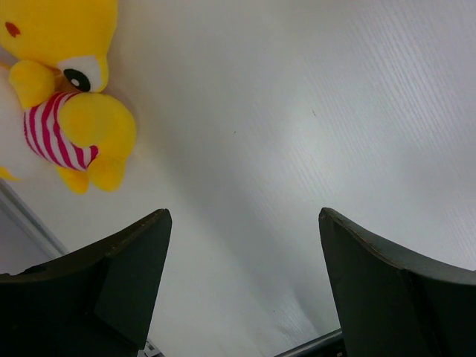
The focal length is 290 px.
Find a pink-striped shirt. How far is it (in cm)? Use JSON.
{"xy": [47, 139], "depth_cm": 25.2}
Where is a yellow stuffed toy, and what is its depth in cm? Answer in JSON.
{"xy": [79, 129], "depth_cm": 23.6}
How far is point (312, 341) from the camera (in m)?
0.401
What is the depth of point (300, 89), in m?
0.295
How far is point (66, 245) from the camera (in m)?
0.371
